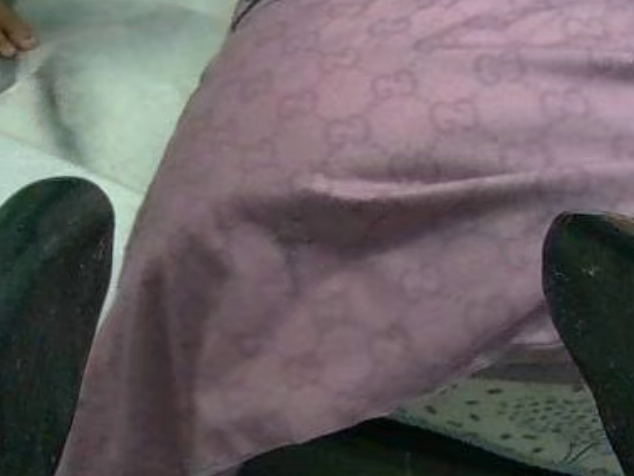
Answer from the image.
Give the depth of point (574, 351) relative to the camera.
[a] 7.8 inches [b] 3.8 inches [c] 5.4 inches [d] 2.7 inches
b
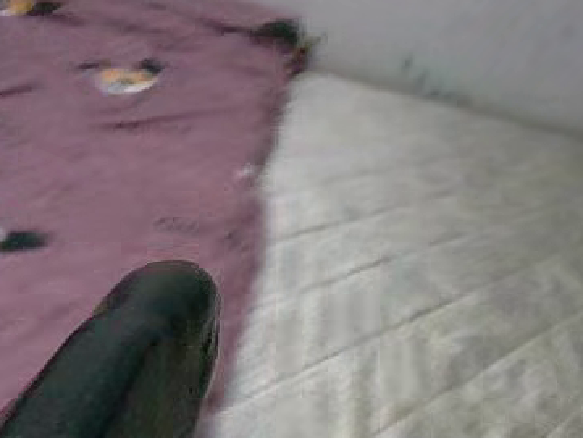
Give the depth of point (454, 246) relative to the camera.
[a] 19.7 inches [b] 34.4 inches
b
